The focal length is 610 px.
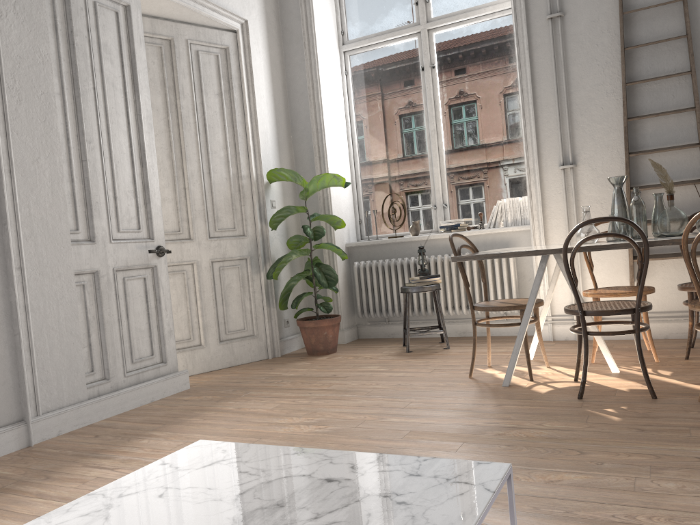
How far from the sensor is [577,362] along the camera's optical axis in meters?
3.46

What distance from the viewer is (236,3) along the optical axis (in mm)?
5165

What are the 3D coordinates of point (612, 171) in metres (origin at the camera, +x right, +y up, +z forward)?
(1.98, 0.72, 4.58)

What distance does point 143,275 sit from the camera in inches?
161

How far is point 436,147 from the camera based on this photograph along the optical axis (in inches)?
223

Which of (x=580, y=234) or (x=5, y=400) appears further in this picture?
(x=580, y=234)

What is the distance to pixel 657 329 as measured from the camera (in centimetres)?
449

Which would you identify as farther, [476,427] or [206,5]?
[206,5]

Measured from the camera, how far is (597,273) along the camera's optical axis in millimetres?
4673

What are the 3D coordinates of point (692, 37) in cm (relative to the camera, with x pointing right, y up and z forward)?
(242, 163, 429)

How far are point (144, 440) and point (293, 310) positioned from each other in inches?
104

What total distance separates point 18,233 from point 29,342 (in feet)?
1.94

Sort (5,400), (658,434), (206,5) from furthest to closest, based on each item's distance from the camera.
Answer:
(206,5), (5,400), (658,434)

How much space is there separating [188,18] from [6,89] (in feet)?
6.42

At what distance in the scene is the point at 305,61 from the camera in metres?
5.64

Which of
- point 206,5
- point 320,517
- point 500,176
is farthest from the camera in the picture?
point 500,176

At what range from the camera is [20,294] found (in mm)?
3239

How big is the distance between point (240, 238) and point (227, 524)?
162 inches

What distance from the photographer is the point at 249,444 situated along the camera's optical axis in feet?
5.18

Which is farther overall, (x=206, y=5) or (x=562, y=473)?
(x=206, y=5)

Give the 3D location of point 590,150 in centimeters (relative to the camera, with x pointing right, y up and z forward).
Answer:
(184, 90, 463)

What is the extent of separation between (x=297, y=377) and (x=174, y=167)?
1.92 meters

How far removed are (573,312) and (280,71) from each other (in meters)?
3.76
